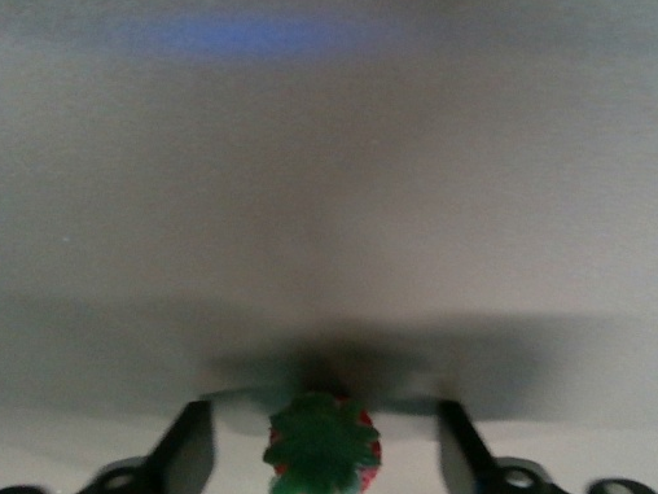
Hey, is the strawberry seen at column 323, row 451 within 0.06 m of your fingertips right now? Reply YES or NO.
YES
